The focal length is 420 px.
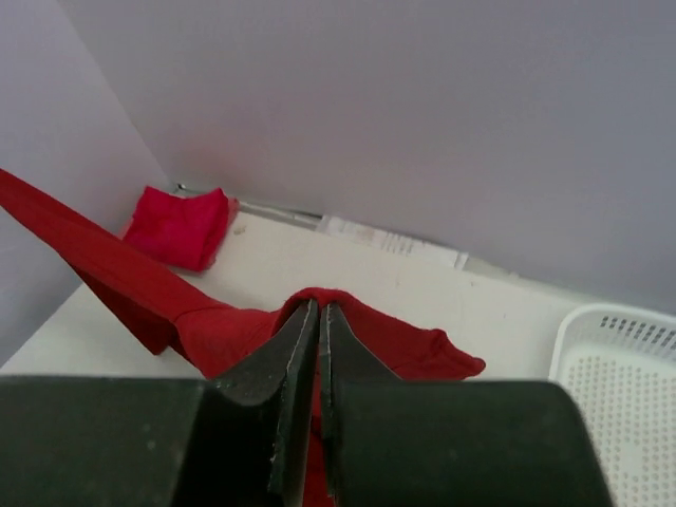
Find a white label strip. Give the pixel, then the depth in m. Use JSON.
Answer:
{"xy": [391, 241], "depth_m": 0.852}

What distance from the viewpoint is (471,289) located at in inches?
29.05

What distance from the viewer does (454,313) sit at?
715 millimetres

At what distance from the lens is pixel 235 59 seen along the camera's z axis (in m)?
0.70

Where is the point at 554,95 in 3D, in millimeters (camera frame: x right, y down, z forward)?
(269, -205, 510)

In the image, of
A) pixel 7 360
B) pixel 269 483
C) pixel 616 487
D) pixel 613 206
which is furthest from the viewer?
pixel 7 360

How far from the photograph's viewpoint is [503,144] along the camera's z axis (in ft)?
1.95

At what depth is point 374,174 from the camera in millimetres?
762

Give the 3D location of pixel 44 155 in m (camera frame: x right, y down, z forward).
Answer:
(-0.580, -0.206, 0.808)

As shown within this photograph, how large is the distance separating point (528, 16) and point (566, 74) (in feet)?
0.27

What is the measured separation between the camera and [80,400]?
0.104ft

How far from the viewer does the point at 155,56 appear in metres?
0.77

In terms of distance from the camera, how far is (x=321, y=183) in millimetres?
849

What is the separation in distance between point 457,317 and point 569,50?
0.42 metres

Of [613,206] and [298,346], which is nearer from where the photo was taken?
[298,346]

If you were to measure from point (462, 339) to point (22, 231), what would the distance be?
2.822 feet

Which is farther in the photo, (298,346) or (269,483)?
(298,346)

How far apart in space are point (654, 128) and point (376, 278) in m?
0.47
